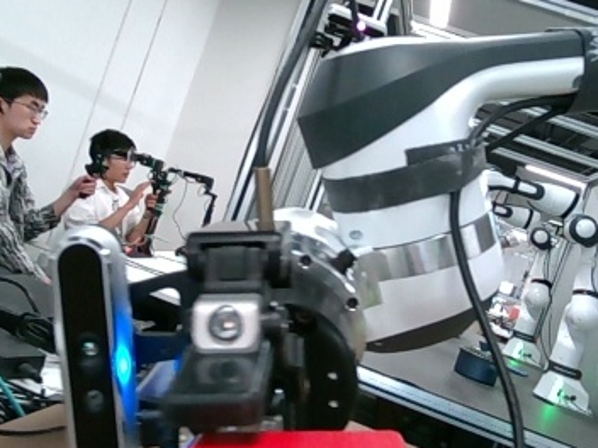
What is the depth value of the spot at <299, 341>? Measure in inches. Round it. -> 7 in
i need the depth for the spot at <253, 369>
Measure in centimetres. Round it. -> 14 cm
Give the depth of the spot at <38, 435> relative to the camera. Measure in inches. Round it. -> 33 in
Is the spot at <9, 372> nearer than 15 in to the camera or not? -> nope
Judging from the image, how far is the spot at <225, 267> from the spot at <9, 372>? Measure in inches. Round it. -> 36 in
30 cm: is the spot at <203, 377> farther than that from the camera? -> nope
